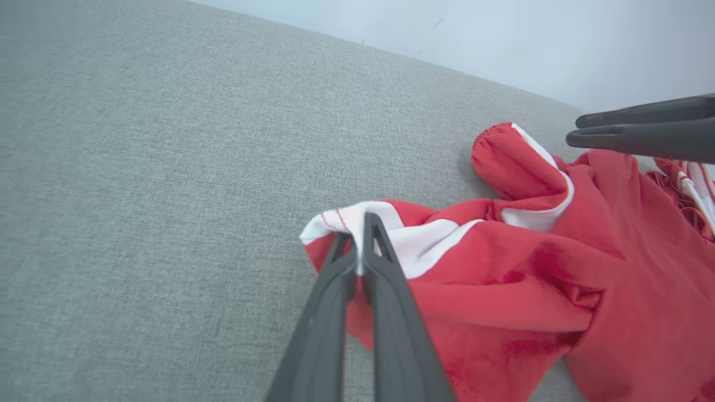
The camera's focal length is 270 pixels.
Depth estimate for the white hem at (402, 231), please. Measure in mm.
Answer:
114 mm
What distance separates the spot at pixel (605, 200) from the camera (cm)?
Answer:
14.6 cm
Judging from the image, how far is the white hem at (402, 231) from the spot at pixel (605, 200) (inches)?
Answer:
4.8 in
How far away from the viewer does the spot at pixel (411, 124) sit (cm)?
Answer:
23.2 cm
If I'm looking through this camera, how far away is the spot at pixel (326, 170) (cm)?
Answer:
18.1 cm
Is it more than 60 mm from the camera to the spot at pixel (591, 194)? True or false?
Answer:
true
